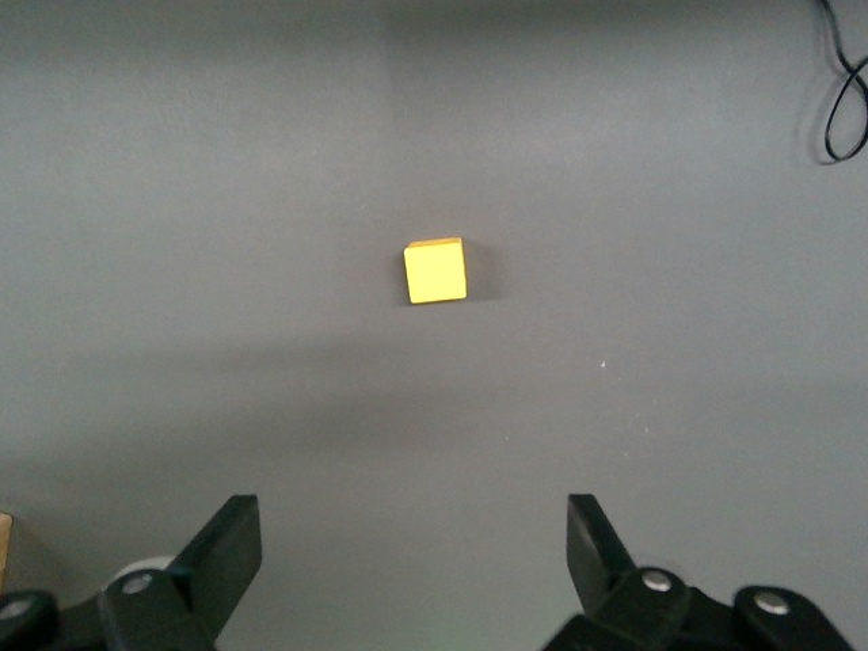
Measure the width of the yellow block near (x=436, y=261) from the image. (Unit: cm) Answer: I'd put it at 5.1 centimeters.
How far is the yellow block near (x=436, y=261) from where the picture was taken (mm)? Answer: Estimated at 465 millimeters.
